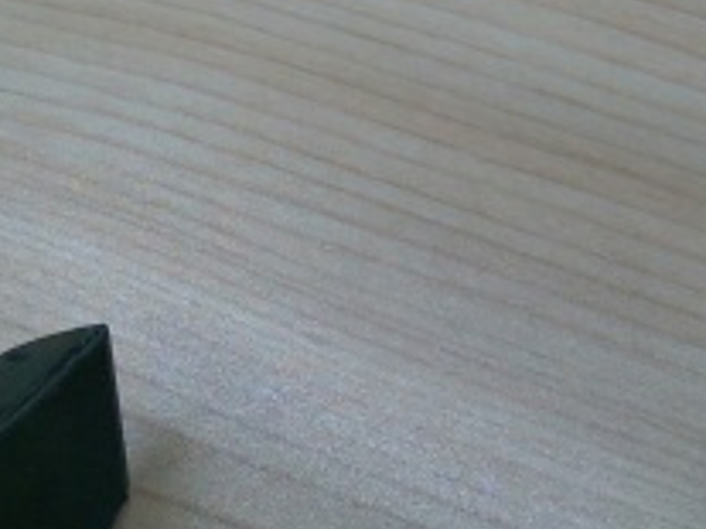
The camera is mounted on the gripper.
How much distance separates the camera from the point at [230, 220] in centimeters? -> 11.8
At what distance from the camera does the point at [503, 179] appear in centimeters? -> 11.8
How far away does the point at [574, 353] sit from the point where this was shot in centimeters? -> 10.2
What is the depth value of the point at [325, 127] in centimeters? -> 12.6
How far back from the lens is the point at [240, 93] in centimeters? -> 13.1
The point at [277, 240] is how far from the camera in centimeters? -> 11.5
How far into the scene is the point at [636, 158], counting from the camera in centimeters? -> 11.8
